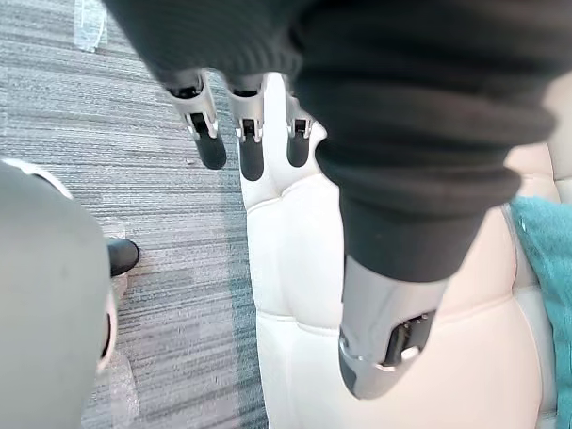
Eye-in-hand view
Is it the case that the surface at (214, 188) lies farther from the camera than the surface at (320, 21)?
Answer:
yes
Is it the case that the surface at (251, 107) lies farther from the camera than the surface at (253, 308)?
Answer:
no
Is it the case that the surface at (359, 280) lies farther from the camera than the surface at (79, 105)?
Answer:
no
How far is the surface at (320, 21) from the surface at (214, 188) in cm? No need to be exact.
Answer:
62cm
